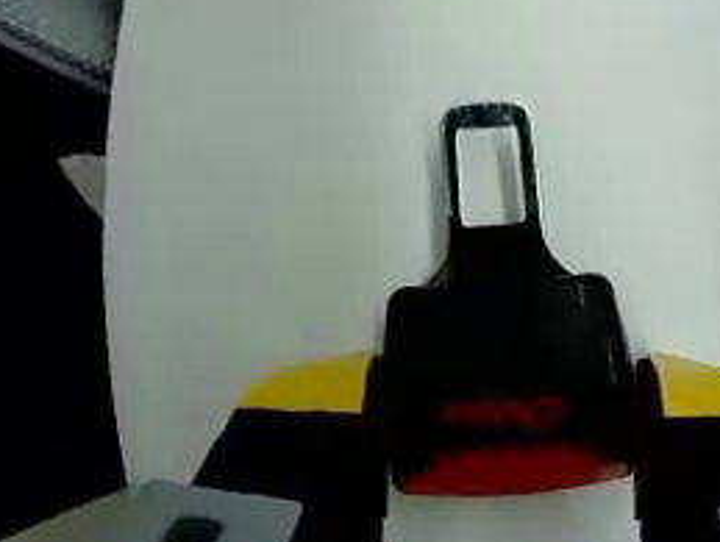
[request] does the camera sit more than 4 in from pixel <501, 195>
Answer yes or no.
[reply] Yes.
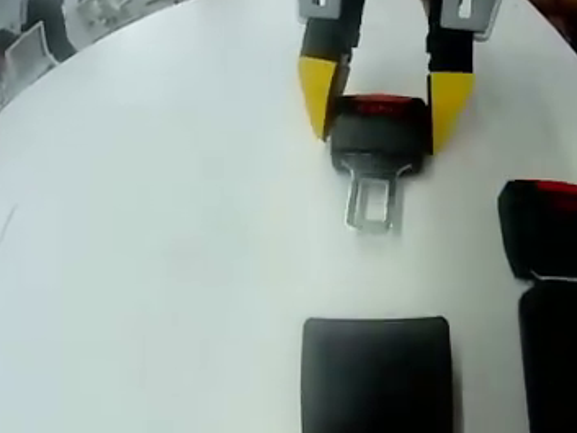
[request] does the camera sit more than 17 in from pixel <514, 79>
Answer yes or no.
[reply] No.
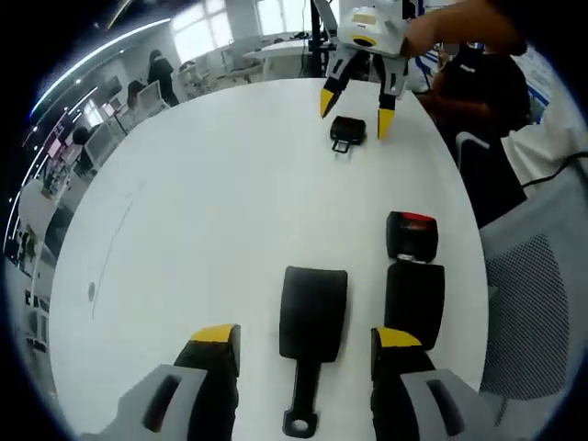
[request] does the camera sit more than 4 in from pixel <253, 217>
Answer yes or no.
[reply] Yes.
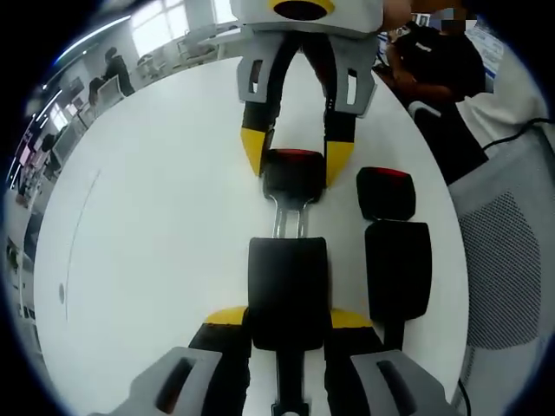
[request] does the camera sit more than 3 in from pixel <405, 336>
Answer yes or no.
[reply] Yes.
